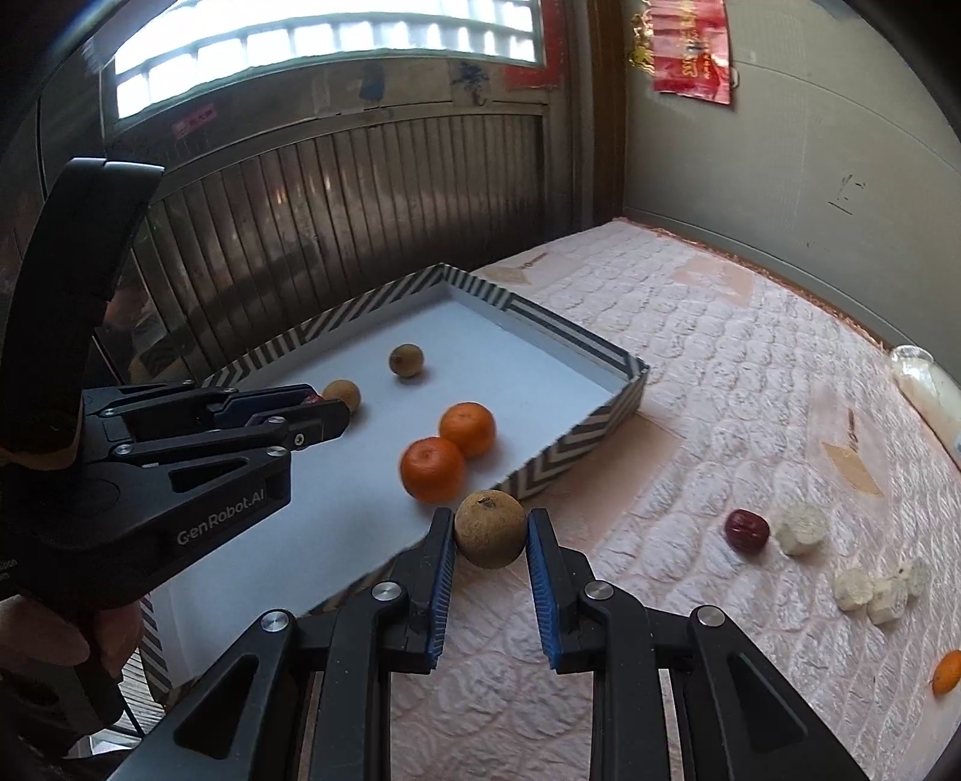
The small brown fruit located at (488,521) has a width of 2.2 centimeters.
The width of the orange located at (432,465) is 3.3 centimeters.
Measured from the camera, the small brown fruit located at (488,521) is 10.7 centimeters away.
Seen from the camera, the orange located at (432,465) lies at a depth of 17.6 centimeters.
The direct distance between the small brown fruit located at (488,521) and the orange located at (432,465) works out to 7.4 centimeters.
